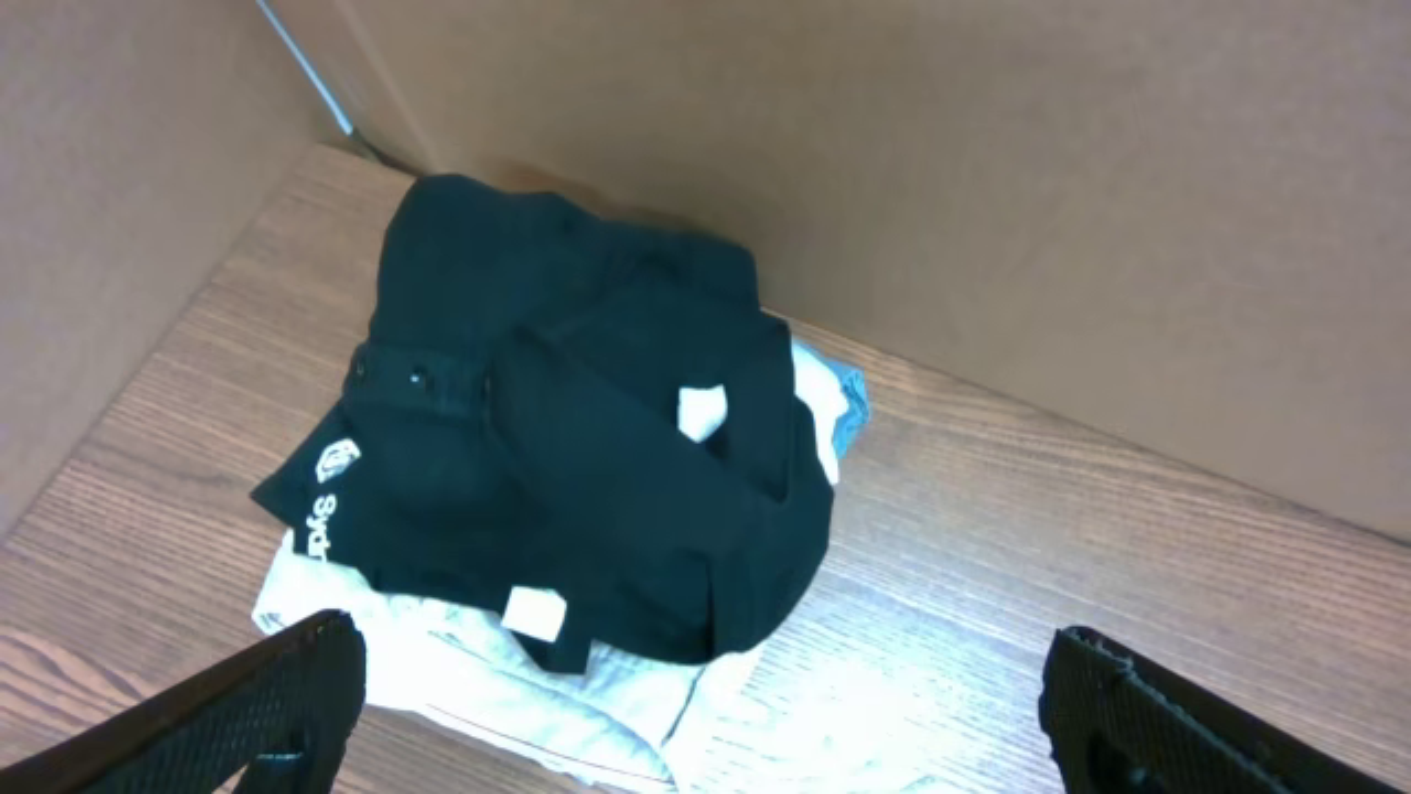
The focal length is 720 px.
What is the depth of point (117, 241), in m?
0.428
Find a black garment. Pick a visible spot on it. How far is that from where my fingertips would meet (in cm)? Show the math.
Where the fingertips would meet: pixel (700, 652), depth ≈ 9.5 cm
Black garment: pixel (532, 481), depth ≈ 32.5 cm
Ahead = object depth − fingertip depth = 32.5 − 9.5 = 23.0 cm
Right of the fingertips ≈ -7.8 cm
Down from the fingertips ≈ 0.4 cm
Total distance = √(ahead² + right² + down²) = √(23.0² + (-7.8)² + 0.4²) = 24.3 cm
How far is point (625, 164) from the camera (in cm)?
41.7
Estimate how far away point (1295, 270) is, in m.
0.298
